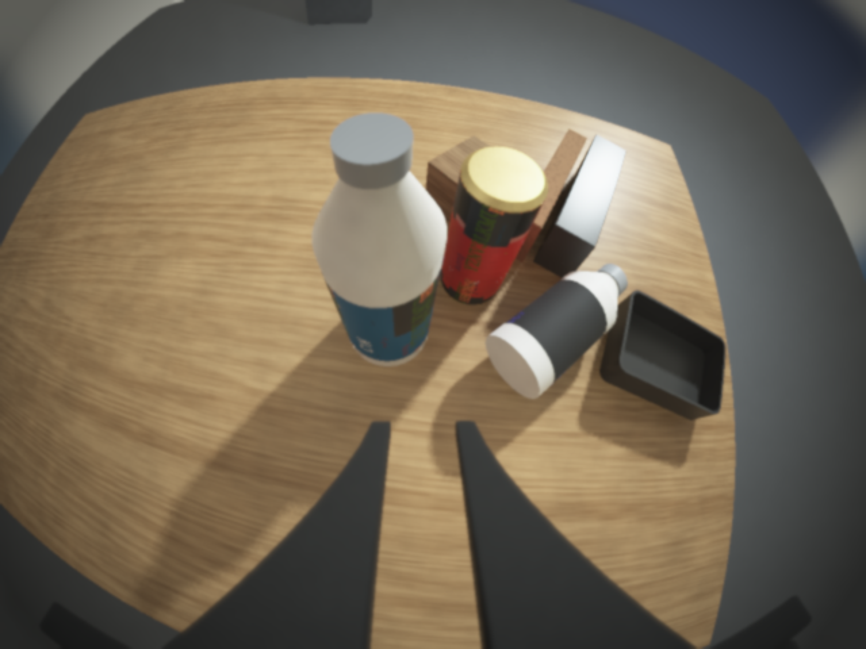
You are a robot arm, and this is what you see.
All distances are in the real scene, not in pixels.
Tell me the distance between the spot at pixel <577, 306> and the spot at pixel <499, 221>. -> 98 millimeters
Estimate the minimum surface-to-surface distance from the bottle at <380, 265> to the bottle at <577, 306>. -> 43 millimeters
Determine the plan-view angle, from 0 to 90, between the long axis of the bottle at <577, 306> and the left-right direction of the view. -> 38 degrees
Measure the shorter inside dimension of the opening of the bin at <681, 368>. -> 76 millimeters
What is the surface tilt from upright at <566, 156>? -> 90 degrees
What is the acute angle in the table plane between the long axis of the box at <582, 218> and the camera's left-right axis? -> 60 degrees
